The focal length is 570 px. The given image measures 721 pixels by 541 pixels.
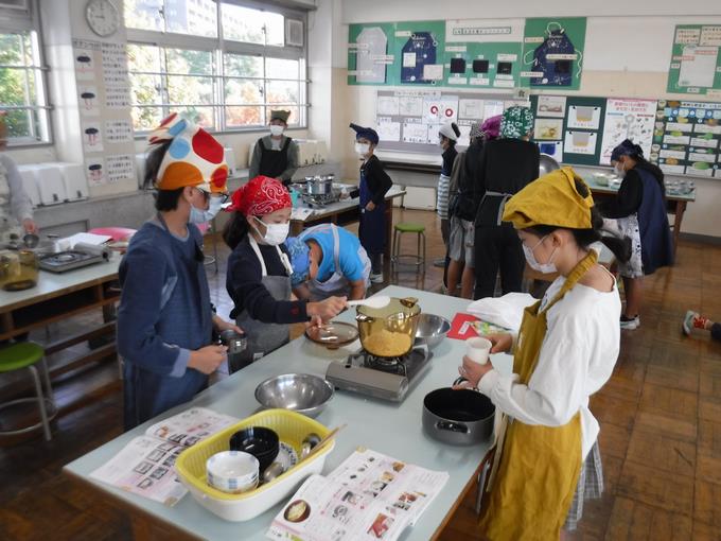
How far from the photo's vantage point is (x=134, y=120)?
6070 millimetres

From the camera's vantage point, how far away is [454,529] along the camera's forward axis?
2295 mm

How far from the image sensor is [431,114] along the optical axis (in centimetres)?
834

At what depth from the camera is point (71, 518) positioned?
2.29m

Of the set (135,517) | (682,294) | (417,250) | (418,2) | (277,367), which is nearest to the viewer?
(135,517)

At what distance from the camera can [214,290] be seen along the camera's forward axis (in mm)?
4977

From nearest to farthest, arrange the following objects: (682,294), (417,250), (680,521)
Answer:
(680,521) < (682,294) < (417,250)

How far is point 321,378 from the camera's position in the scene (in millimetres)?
1852

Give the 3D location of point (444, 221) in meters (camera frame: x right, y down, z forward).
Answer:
(0.81, -0.47, 5.47)

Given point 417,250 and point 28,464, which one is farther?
point 417,250

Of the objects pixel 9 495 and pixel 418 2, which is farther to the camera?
pixel 418 2

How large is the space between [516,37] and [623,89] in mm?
1526

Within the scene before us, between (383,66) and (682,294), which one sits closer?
(682,294)

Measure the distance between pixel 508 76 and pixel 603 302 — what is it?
23.1 ft

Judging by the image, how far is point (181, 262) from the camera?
1644mm

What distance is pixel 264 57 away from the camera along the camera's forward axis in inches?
307

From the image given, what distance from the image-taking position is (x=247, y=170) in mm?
7434

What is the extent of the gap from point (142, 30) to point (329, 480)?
593 cm

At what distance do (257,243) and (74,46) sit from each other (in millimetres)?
3842

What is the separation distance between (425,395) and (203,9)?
20.8 feet

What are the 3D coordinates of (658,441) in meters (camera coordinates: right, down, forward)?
(1.54, 0.88, 2.94)

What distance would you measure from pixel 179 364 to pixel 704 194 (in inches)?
290

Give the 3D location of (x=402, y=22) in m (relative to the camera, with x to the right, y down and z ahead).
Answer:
(0.60, -3.56, 8.21)
